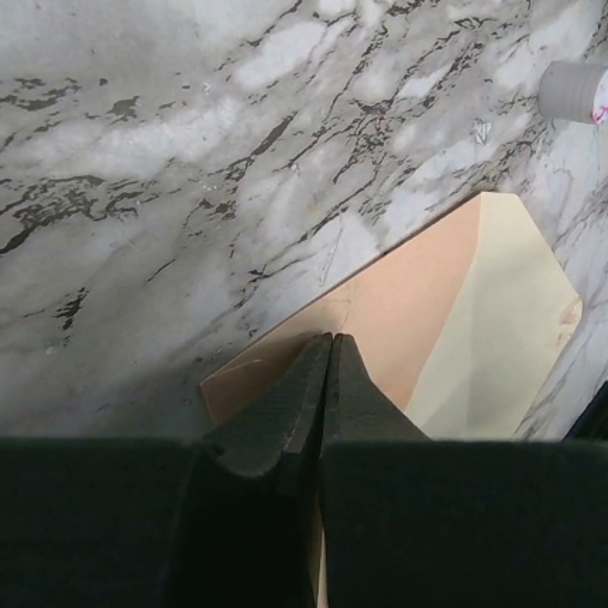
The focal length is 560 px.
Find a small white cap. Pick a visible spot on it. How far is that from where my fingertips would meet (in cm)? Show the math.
Where the fingertips would meet: at (329, 346), depth ≈ 14.9 cm
Small white cap: at (577, 92), depth ≈ 18.9 cm
Forward = object depth − fingertip depth = 18.9 − 14.9 = 4.0 cm
Right of the fingertips ≈ 8.3 cm
Down from the fingertips ≈ -8.2 cm
Total distance = √(forward² + right² + down²) = √(4.0² + 8.3² + (-8.2)²) = 12.3 cm
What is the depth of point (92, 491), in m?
0.031
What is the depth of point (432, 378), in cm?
21.1
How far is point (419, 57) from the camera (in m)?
0.143
